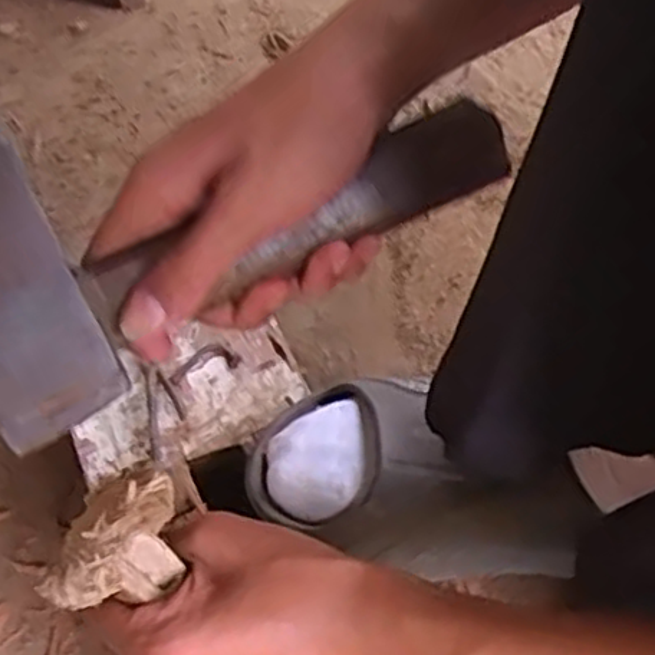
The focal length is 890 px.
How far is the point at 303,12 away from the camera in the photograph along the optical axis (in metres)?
0.830

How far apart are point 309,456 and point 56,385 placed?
16.1 centimetres

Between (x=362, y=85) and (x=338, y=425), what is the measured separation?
0.206 m

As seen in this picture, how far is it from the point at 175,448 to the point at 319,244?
0.202 meters

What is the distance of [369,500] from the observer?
17.66 inches

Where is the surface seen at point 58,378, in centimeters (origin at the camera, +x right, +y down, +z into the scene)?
(-10.2, 2.0, 33.8)

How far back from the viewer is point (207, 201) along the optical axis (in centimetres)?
33.1

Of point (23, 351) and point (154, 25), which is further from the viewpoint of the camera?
point (154, 25)

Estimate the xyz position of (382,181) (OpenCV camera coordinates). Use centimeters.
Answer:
(2.2, -5.7, 35.3)

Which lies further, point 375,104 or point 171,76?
point 171,76

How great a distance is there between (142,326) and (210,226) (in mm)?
46

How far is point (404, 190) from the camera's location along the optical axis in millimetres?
356

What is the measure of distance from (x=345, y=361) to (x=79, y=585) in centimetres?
30.7

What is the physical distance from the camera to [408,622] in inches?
13.25

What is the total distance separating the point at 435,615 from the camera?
1.102ft

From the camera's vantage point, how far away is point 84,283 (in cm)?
33.4

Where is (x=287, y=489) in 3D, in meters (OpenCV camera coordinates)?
(-0.020, 0.083, 0.452)

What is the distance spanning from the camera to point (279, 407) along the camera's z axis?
0.523 metres

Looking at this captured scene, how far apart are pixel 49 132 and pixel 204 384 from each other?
1.092ft

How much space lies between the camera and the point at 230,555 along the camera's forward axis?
0.367 metres
